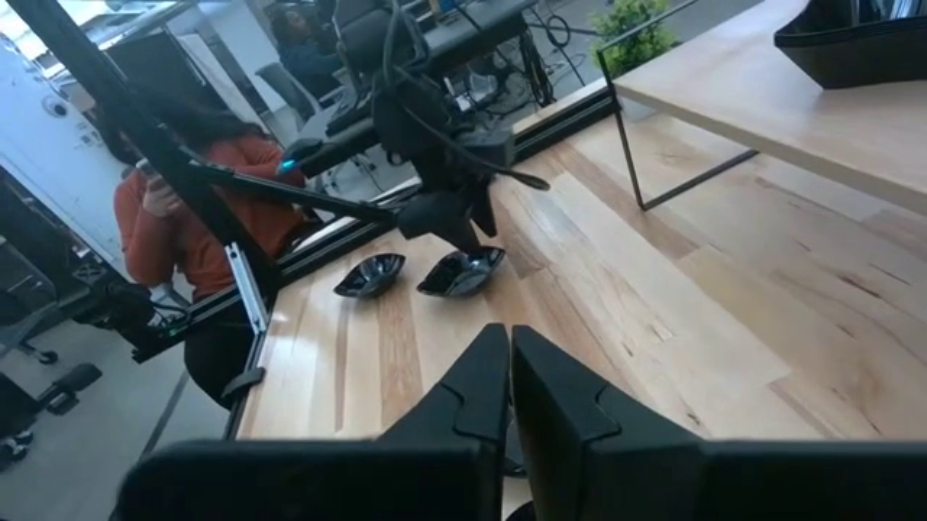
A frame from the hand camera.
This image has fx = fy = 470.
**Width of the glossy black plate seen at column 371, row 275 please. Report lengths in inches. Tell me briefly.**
Somewhere near 3.3 inches.

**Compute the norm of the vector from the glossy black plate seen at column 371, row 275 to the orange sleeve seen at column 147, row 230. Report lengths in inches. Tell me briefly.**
roughly 27.6 inches

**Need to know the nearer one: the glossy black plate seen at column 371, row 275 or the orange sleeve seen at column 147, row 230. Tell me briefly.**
Looks like the glossy black plate.

